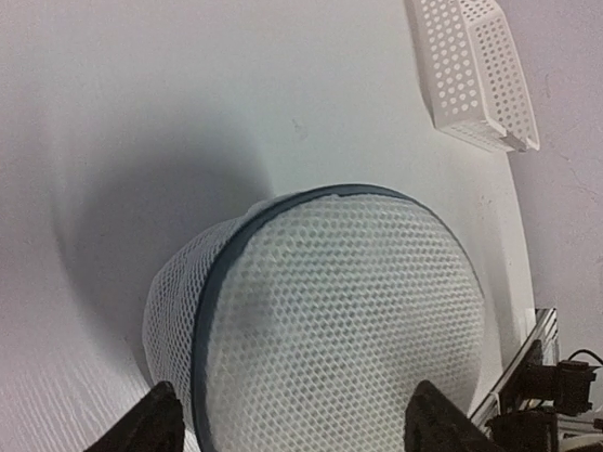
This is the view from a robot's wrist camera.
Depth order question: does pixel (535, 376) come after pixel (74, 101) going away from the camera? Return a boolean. true
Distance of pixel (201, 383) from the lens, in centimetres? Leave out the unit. 11.2
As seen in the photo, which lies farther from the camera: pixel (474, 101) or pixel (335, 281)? pixel (474, 101)
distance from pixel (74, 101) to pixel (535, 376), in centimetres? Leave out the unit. 70.9
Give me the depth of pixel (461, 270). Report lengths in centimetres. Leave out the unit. 17.9
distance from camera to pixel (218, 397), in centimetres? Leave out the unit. 11.3
